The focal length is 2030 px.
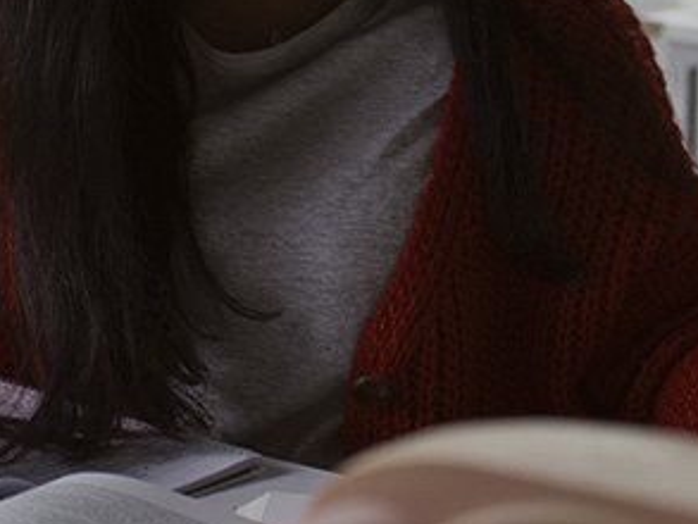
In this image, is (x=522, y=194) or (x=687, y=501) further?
(x=522, y=194)

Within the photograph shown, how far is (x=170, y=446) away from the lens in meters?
1.22

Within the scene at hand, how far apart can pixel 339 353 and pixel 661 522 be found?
0.89 m

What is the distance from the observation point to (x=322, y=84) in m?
1.37

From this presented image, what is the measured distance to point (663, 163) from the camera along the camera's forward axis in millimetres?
1322

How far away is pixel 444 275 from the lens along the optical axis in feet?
4.25

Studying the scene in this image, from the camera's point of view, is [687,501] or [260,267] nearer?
[687,501]

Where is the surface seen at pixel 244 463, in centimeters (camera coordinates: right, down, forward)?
(-6, 12, 118)

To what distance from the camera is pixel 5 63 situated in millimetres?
1317

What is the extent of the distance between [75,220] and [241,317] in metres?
0.14

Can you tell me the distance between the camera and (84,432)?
1.22 m

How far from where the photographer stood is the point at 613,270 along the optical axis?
130cm

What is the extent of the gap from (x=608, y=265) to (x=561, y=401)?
101 millimetres

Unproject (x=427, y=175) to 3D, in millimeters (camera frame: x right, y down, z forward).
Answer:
(52, -58, 1350)

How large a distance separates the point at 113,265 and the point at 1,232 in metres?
0.12

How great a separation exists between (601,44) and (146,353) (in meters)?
0.37

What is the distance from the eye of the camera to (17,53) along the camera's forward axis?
1.31 meters

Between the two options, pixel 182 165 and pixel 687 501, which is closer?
pixel 687 501

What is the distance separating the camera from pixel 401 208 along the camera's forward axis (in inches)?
52.8

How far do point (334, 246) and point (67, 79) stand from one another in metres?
0.20

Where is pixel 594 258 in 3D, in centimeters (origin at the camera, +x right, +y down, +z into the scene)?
(16, 0, 131)
